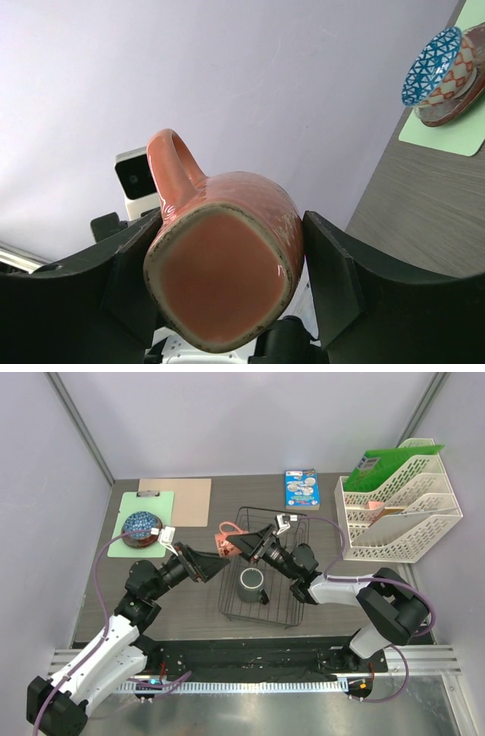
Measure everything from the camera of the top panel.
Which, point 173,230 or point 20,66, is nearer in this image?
point 173,230

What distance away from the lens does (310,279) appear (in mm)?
129

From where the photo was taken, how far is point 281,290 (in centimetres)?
9.2

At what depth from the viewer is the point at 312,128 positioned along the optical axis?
2.170 feet

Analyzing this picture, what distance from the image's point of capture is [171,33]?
25.40 inches

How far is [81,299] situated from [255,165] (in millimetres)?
636

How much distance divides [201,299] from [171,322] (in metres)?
0.014

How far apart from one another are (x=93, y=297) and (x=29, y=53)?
824 millimetres

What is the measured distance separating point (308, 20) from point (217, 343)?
66.8cm

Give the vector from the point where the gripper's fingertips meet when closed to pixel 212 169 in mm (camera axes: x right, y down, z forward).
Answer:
(-71, -45, 554)

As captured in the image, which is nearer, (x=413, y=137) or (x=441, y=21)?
(x=413, y=137)

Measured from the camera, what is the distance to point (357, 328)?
0.077 meters

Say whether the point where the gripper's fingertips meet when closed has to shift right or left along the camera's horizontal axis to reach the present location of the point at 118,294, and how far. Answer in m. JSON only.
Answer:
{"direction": "left", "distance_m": 0.031}

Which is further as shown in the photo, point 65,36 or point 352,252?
point 65,36

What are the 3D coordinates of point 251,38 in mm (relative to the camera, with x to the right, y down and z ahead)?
(18, -306, 635)

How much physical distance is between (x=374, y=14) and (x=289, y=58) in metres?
0.190

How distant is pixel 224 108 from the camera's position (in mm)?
671

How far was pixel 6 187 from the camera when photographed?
75.5 centimetres

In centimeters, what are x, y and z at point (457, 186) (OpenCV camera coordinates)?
(28.1, 0.6, 38.6)

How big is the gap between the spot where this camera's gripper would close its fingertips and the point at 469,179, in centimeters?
36.2

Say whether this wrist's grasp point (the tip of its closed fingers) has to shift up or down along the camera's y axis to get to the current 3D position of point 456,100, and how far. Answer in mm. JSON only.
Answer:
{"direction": "up", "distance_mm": 129}

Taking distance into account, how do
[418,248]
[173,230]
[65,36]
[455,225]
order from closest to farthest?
[173,230], [455,225], [418,248], [65,36]

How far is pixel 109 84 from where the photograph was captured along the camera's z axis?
2.225 ft

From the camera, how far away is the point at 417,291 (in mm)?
50

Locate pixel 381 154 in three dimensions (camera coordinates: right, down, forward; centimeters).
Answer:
(30.8, -6.1, 66.0)

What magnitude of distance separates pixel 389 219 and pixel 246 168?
1.053 ft

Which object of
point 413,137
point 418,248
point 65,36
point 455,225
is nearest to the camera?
point 455,225
